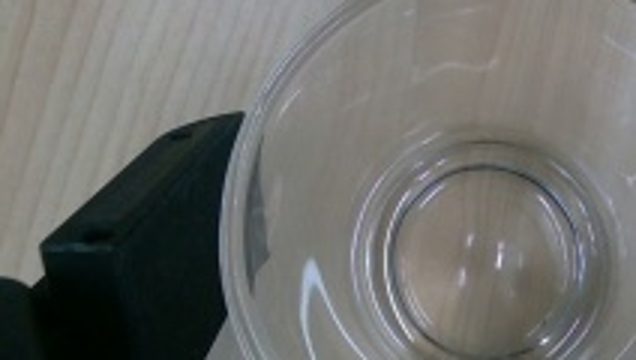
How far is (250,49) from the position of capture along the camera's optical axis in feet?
0.622

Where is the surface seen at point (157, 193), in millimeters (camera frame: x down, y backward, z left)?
(1, -81, 18)

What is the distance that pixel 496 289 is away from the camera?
15.8 centimetres

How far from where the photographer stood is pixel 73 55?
20.2cm

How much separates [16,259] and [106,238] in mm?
133

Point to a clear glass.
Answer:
(511, 223)

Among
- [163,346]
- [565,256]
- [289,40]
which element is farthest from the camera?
[289,40]

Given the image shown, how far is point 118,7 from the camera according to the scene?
202mm

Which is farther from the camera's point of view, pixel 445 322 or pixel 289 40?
pixel 289 40

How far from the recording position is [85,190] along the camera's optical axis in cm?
19.2

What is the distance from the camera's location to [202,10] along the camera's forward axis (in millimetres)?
195

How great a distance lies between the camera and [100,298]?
0.243ft

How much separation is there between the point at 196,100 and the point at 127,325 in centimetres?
12.2

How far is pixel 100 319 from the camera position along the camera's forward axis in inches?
2.96

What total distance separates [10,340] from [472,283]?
11.4 centimetres

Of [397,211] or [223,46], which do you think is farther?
[223,46]

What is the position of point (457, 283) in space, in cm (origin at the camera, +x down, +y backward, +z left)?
(2.6, -16.1, -3.5)

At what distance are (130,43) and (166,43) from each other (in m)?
0.011
